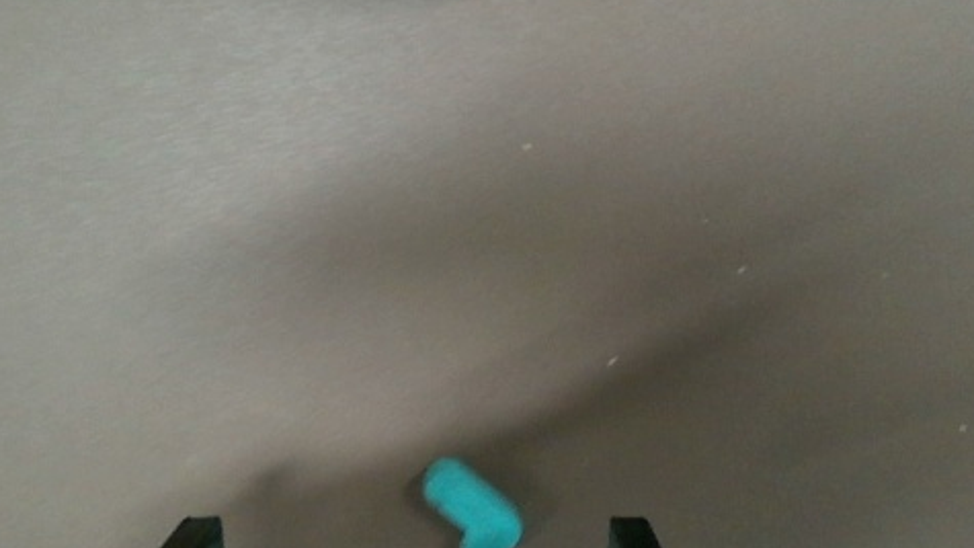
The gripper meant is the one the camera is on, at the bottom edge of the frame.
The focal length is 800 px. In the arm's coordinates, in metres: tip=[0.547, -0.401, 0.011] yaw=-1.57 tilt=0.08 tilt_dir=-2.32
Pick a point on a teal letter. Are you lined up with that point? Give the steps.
Teal letter: pixel (470, 514)
Spot straight below the gripper: (416, 496)
Error right in the image ~ 0.012 m
Error up in the image ~ -0.001 m
Image right, in the arm's axes = (cos(yaw), sin(yaw)) = (cos(-1.57), sin(-1.57)) = (0.001, -1.000)
Image up, in the arm's axes = (-sin(yaw), cos(yaw)) = (1.000, 0.001)
Move = error right * image right + error up * image up = 0.012 * (0.001, -1.000) + (-0.001) * (1.000, 0.001) = (-0.001, -0.012) m
Goal = tip + move = (0.547, -0.401) + (-0.001, -0.012) = (0.546, -0.413) m
Distance to move = sqrt((-0.001)**2 + (-0.012)**2) = 0.012 m
Lined up (within 0.02 m)? 0.012 < 0.02, so yes
